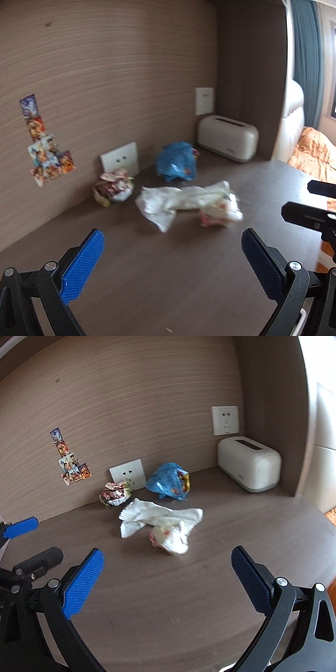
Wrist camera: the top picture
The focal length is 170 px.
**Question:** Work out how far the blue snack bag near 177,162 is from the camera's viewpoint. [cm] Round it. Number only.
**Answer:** 34

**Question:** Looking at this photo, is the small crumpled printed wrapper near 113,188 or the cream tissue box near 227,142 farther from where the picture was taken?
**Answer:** cream tissue box

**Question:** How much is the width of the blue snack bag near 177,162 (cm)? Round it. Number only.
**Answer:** 8

